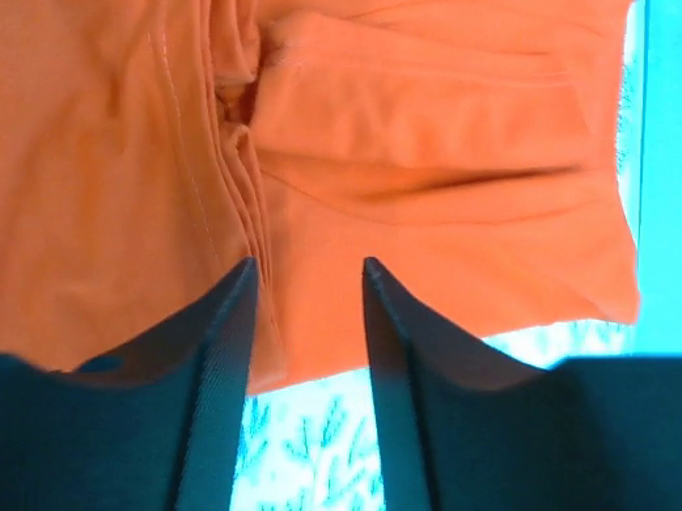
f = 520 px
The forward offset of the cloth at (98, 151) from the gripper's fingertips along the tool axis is 1.5 in.
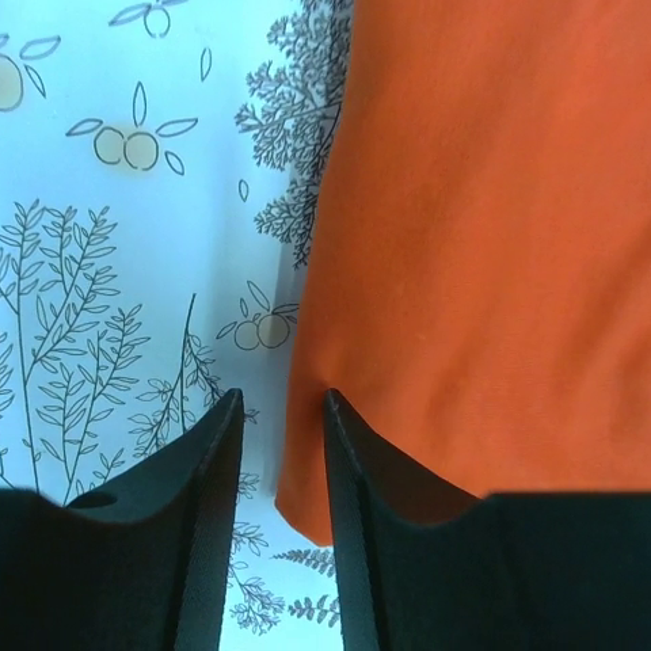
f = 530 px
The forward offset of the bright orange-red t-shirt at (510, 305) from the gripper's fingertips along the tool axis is 0.9 in.
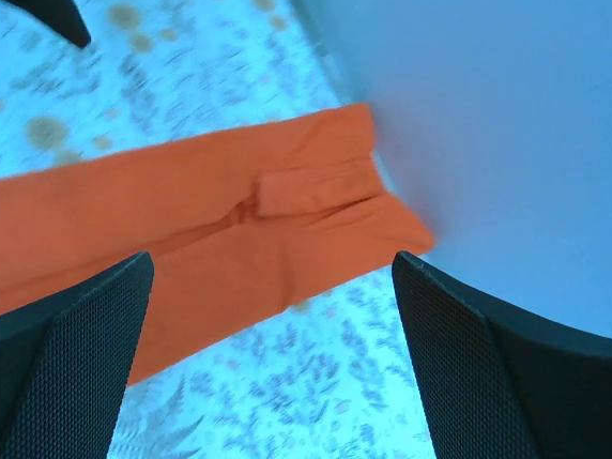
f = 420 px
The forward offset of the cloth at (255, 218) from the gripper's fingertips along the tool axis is 8.2 in.
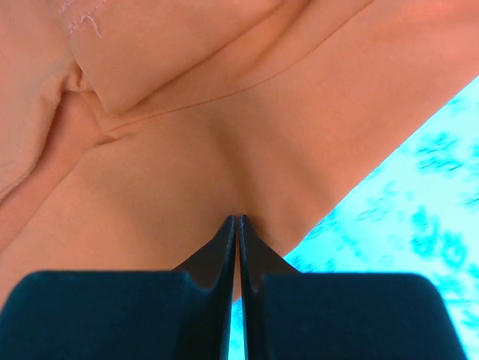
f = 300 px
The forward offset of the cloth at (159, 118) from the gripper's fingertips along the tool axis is 1.2 in.
